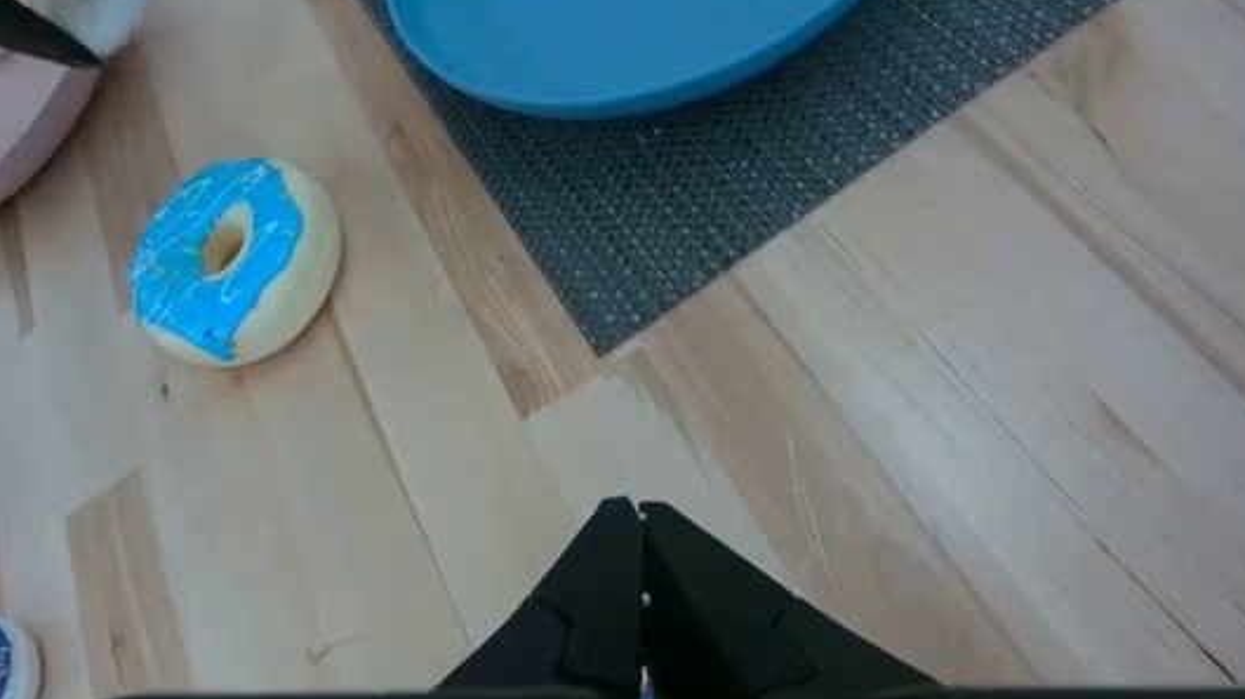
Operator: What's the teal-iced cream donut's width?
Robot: 0.080 m.
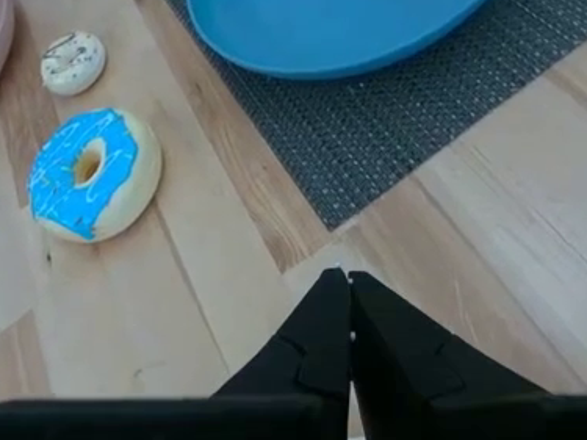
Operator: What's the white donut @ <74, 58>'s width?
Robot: 0.049 m.
